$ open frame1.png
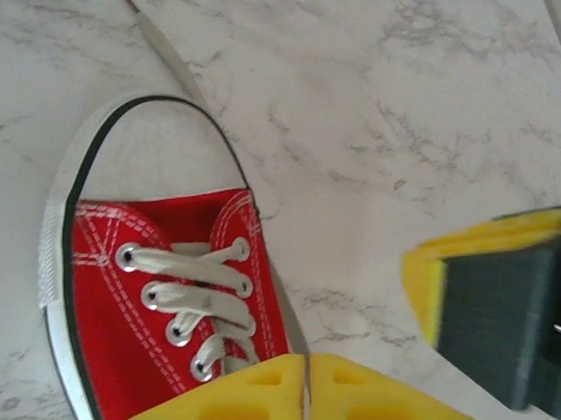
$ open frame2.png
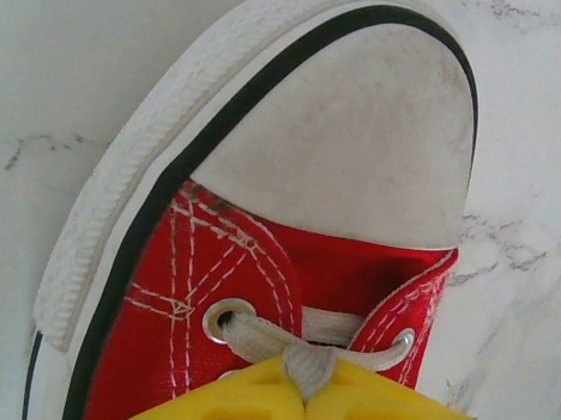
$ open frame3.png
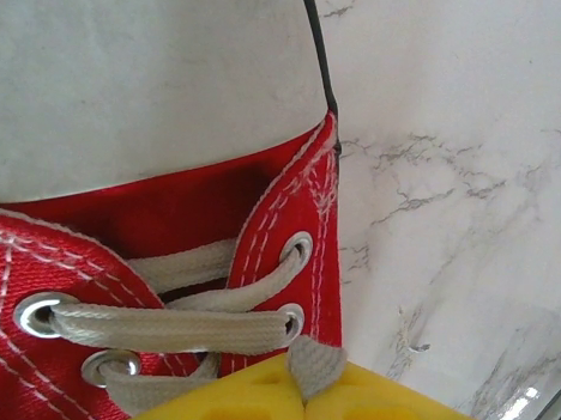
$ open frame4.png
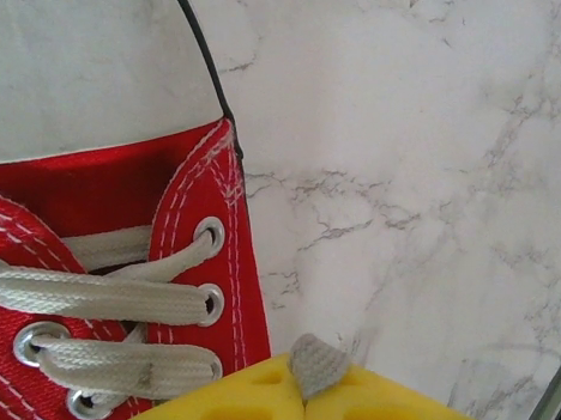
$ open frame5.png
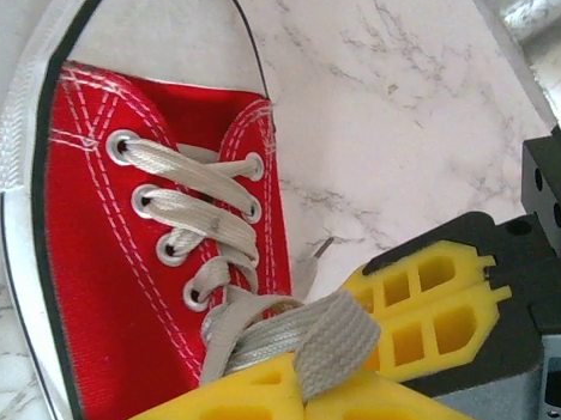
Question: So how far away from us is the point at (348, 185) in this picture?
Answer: 10.3 inches

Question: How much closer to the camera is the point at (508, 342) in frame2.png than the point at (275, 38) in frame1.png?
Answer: 3.9 inches

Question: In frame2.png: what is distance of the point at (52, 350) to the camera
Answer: 3.3 inches

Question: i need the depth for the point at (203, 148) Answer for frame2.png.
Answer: 3.0 inches

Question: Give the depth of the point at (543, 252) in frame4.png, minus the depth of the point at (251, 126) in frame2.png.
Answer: 10.9 inches

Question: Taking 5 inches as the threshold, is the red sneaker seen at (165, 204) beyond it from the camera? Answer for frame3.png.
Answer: No

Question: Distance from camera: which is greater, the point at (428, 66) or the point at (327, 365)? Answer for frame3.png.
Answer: The point at (428, 66)

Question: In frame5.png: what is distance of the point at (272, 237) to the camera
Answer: 6.5 inches

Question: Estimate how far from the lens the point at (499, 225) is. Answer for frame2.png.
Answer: 7.4 inches

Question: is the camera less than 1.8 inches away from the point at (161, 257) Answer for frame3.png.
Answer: No

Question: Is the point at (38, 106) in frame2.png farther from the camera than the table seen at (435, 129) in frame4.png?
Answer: No

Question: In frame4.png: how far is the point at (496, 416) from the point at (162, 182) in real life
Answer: 12.1 inches

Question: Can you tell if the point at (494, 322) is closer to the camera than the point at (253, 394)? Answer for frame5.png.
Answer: No

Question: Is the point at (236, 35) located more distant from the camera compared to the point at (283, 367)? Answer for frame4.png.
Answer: Yes

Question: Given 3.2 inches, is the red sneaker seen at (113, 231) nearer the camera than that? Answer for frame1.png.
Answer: No

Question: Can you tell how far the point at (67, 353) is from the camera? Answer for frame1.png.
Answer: 6.4 inches

